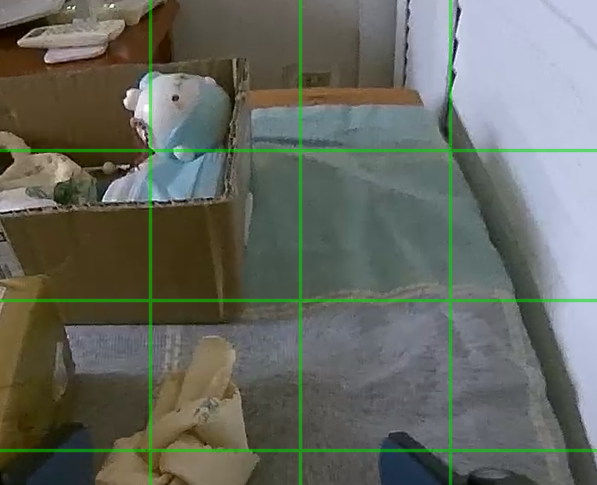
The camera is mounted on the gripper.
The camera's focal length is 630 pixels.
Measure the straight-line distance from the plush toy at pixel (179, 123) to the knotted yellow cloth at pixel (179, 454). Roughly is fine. approx. 170mm
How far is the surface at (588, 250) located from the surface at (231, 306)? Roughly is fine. approx. 150mm
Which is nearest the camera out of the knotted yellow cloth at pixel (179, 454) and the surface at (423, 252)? the knotted yellow cloth at pixel (179, 454)
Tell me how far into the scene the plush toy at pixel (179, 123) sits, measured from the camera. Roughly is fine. approx. 302mm
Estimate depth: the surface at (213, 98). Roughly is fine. approx. 308mm
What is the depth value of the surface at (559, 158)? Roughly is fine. approx. 271mm
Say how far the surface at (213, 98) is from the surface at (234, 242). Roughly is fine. approx. 99mm
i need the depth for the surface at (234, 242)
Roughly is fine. approx. 242mm
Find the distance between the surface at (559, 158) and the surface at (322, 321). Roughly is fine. approx. 130mm
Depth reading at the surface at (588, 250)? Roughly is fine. approx. 242mm
